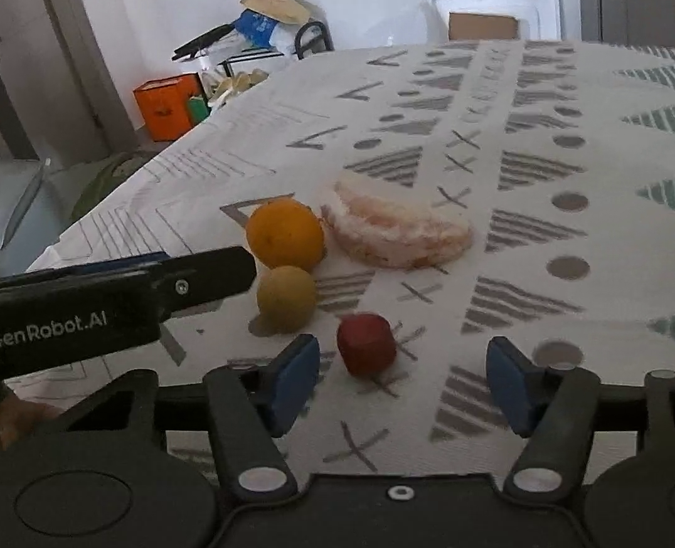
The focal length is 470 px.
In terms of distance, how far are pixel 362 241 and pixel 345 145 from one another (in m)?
0.111

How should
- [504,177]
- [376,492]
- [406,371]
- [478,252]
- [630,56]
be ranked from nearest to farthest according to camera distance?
[376,492] → [406,371] → [478,252] → [504,177] → [630,56]

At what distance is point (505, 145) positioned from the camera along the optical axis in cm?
24.8

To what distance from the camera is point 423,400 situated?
160 millimetres

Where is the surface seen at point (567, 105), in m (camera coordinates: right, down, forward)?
(0.152, -0.112, 0.272)

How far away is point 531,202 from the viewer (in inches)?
8.61

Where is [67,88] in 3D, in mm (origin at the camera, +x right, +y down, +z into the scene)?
(-1637, -1028, 2274)

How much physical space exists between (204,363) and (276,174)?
5.60 inches

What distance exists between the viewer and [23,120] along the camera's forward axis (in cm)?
257.0

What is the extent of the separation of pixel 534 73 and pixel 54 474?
38.4cm

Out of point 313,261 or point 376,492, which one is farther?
point 313,261

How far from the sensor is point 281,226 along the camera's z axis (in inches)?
8.22

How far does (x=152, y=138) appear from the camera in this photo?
98.24 inches

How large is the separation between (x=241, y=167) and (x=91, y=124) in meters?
2.652

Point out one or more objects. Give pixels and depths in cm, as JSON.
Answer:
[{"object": "segment", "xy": [401, 233], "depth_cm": 20.2}, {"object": "yellow fruit", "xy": [286, 299], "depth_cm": 19.2}, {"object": "dark red fruit", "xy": [366, 343], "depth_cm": 16.5}]

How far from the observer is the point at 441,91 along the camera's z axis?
33.5cm

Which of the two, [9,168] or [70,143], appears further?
[70,143]

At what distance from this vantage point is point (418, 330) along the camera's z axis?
0.183m
